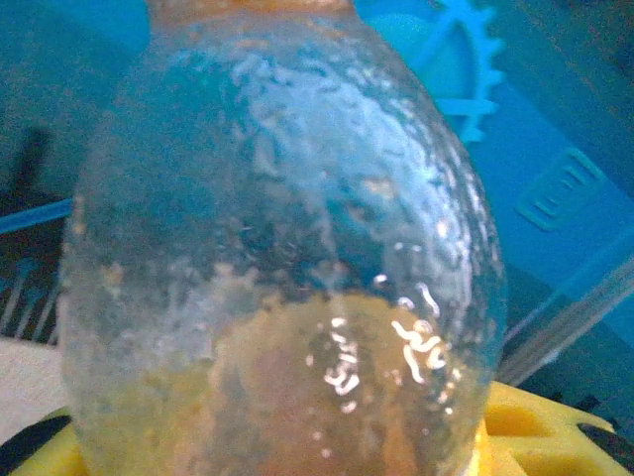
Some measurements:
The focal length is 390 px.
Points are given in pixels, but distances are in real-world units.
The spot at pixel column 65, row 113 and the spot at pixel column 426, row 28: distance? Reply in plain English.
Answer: Just about 37.0 centimetres.
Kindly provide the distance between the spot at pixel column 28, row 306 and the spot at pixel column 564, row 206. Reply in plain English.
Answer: Roughly 76.3 centimetres in a straight line.
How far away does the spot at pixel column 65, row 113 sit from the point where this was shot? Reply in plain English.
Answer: I'd say 36.3 centimetres.
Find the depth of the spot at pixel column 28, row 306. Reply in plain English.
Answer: Roughly 47.1 centimetres.
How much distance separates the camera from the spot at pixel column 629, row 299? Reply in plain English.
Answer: 70.5 centimetres or so.
